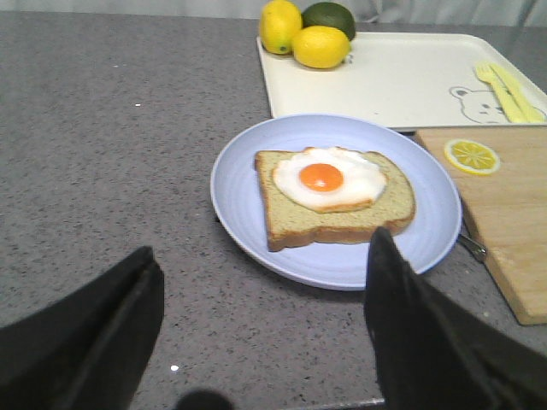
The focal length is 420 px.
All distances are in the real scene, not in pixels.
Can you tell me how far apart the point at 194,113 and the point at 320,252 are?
0.807ft

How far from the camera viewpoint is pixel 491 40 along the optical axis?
2.444 ft

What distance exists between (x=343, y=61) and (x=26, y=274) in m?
0.495

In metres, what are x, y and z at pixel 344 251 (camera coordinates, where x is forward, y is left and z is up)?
(0.355, -0.059, -0.056)

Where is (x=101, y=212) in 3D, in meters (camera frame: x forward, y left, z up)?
(0.372, 0.153, -0.023)

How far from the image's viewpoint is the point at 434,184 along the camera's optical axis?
1.323 ft

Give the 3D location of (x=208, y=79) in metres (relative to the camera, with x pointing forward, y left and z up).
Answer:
(0.562, 0.088, 0.142)

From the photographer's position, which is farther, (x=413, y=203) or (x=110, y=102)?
(x=110, y=102)

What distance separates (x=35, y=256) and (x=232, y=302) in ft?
0.528

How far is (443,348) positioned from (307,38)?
546 mm

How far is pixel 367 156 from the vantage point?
42.1 cm

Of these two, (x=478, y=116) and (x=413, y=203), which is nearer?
(x=413, y=203)

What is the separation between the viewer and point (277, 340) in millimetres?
296

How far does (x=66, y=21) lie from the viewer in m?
0.662

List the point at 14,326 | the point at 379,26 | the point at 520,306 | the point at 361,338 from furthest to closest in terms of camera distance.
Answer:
the point at 379,26
the point at 520,306
the point at 361,338
the point at 14,326

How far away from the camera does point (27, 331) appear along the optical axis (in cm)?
7.0

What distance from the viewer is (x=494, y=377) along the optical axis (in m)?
0.067

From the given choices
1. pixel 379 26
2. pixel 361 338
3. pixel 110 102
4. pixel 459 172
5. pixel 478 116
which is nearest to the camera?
pixel 361 338

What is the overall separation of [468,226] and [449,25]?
0.533 m

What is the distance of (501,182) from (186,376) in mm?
354

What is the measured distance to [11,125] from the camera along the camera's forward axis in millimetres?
457

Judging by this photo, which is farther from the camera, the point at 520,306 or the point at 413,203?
the point at 413,203

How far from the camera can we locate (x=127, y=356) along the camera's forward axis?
0.089 metres
